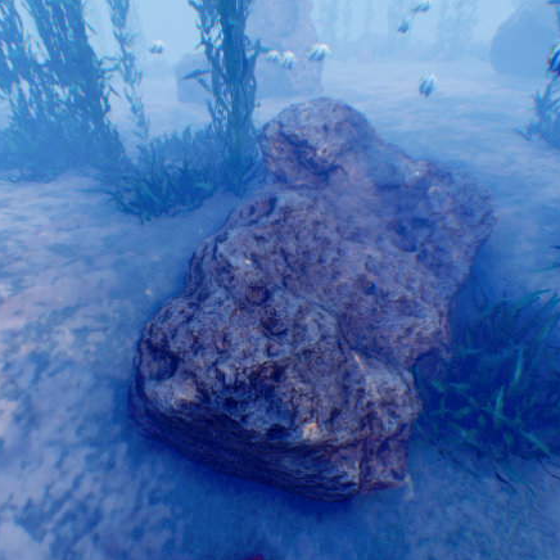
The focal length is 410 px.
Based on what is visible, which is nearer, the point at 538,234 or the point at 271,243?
the point at 271,243

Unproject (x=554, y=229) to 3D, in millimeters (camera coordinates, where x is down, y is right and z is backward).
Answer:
(-823, 4697, -7865)

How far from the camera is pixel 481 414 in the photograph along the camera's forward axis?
553cm

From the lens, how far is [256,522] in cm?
455

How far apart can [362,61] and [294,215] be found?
25.6 m

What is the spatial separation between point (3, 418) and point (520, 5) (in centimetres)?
2227

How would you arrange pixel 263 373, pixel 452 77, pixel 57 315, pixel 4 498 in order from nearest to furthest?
pixel 263 373
pixel 4 498
pixel 57 315
pixel 452 77

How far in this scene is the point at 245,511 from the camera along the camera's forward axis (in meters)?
4.63

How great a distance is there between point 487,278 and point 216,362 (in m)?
5.12

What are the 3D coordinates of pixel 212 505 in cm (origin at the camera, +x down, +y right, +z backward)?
(274, -83, -470)

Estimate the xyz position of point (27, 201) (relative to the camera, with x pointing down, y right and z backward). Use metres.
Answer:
(-1.84, -5.95, -9.24)

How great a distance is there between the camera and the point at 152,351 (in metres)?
4.52

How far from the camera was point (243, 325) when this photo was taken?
14.3 ft

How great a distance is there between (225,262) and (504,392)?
378 centimetres

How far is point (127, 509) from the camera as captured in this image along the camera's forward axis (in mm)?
4625

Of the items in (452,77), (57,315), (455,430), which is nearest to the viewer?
(455,430)

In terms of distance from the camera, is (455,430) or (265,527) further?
(455,430)

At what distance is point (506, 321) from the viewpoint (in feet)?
19.7

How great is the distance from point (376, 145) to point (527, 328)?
3.93m

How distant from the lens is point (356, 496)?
474 centimetres

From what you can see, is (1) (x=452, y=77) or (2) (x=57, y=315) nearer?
(2) (x=57, y=315)

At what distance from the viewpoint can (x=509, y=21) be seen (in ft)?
62.2

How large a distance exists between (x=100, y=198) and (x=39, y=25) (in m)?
4.25
